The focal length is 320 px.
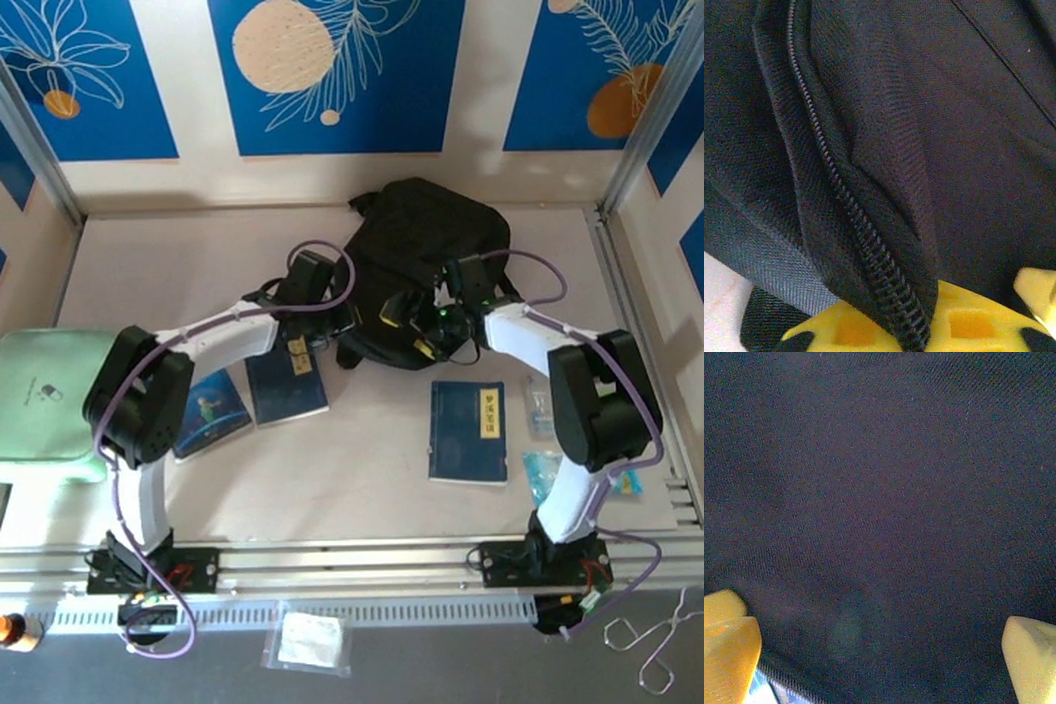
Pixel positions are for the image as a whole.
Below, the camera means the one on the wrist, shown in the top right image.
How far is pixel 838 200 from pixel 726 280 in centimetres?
8.0

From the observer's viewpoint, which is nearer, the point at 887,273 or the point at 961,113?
the point at 887,273

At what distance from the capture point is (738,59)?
0.117 m

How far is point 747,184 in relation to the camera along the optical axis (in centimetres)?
10.6

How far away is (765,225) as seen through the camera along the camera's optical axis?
0.106 m

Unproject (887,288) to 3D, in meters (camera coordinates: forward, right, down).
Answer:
(0.074, 0.002, 0.026)

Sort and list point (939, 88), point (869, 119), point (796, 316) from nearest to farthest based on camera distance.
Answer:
point (869, 119) → point (796, 316) → point (939, 88)

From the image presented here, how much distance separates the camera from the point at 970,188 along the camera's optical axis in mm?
192

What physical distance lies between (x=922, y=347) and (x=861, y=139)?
0.186ft

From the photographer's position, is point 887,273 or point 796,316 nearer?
point 887,273

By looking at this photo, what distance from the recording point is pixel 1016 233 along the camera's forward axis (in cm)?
21.6

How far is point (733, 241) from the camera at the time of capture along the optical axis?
114mm

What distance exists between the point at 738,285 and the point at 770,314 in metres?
0.019

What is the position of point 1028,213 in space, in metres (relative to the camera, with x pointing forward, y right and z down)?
(0.223, 0.110, 0.027)

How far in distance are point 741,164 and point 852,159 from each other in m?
0.041

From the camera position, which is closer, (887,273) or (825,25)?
(887,273)

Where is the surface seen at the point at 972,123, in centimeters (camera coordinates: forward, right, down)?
(19.0, 5.7, -3.2)

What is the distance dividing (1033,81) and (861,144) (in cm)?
18.0

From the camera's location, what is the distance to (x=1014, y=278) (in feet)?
0.699

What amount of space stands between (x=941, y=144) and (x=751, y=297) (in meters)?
0.119

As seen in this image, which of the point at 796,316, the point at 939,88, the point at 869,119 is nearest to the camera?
the point at 869,119

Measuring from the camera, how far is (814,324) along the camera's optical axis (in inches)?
2.67

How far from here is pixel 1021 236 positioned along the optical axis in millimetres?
218
